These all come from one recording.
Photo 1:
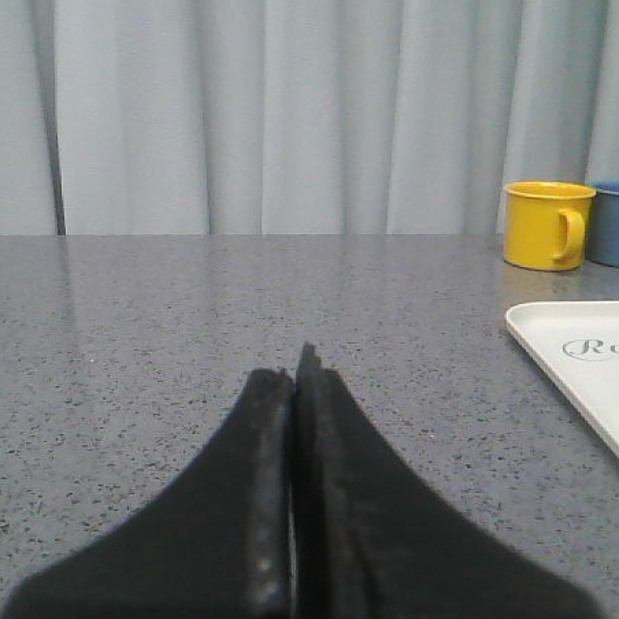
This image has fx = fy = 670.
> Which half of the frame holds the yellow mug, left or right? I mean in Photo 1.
right
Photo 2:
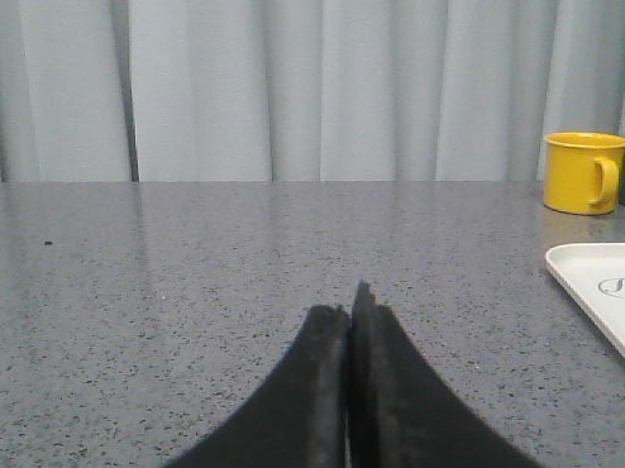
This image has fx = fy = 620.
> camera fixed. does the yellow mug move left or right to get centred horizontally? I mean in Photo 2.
left
